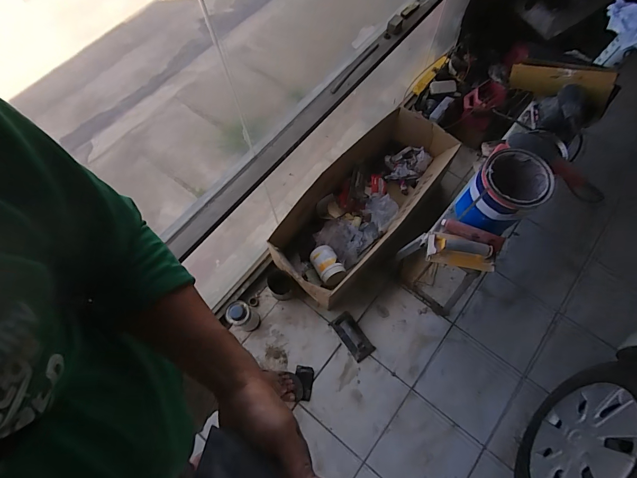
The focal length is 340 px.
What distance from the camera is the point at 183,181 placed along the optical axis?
2.284 m

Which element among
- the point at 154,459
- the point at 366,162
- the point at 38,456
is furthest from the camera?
the point at 366,162

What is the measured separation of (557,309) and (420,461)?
0.817 meters

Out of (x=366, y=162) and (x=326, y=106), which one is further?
(x=366, y=162)

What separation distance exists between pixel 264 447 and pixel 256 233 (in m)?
1.152

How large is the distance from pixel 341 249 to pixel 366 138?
0.477 m

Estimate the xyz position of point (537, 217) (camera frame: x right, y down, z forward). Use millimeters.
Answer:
(970, -97, 1497)

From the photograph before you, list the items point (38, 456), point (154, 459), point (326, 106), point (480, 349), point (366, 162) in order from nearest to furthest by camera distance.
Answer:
1. point (38, 456)
2. point (154, 459)
3. point (326, 106)
4. point (480, 349)
5. point (366, 162)

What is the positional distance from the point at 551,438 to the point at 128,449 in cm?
127.3

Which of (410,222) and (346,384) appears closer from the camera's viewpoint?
(346,384)

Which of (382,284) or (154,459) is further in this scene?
(382,284)

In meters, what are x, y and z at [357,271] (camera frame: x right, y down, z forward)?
(0.155, 0.130, 1.347)

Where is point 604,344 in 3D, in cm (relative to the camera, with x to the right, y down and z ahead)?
(109.8, 40.5, 129.7)

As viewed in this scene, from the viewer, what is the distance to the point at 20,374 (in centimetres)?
20.0

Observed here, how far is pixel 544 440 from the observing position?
3.570 ft

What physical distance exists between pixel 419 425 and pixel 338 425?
0.295m

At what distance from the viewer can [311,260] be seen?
4.259 ft

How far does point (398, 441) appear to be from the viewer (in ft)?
3.953

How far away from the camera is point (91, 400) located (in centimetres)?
28.1

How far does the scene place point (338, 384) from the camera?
1254mm

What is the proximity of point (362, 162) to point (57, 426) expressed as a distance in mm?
1374

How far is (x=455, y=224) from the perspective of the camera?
3.186 feet

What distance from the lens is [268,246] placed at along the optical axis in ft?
4.435
